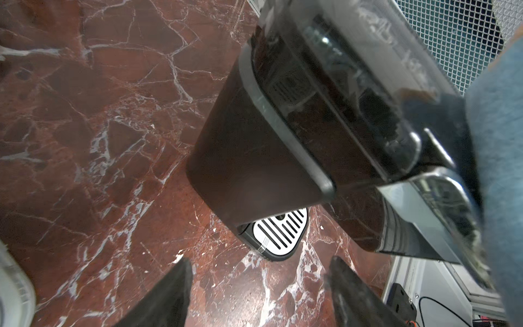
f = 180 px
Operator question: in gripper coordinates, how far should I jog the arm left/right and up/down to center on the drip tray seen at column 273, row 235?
0.019 metres to the right, 0.118 metres down
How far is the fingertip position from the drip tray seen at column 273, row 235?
around 0.175 metres
